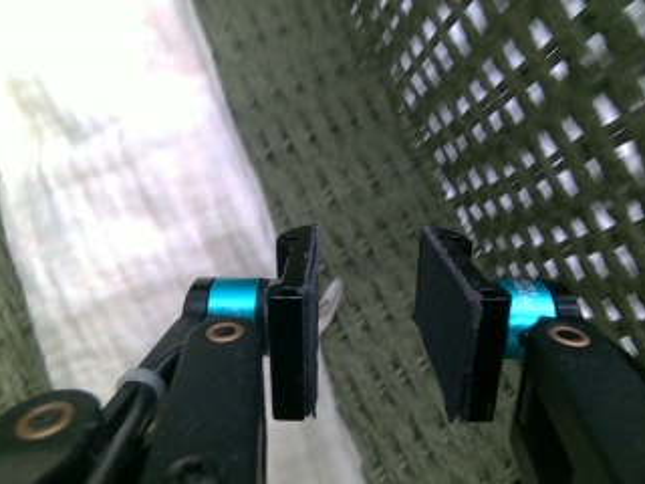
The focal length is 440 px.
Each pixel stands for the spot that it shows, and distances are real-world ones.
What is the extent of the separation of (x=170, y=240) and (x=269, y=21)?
9.9cm

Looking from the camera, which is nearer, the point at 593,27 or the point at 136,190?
the point at 593,27

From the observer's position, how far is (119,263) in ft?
0.496

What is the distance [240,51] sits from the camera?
17.5cm

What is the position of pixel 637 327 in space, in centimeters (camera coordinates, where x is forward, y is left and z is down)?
(12.4, -9.1, 2.5)

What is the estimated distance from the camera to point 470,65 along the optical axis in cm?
13.7

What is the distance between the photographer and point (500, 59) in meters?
0.126

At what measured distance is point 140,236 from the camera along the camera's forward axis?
15.4 centimetres

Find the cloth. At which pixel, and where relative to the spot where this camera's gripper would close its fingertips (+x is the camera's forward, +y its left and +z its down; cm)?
(101,172), offset (4.1, 8.9, -3.2)

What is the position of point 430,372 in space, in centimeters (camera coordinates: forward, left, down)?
(16.8, -4.1, 5.0)

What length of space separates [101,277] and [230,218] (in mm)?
48

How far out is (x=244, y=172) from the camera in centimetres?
16.6

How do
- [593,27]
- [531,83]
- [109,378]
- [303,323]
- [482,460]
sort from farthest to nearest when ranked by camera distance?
[482,460], [109,378], [531,83], [593,27], [303,323]

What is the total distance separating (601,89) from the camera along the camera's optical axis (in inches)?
4.08

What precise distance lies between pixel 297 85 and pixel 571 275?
12.2 centimetres

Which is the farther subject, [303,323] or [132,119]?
[132,119]

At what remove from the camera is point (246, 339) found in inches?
2.75
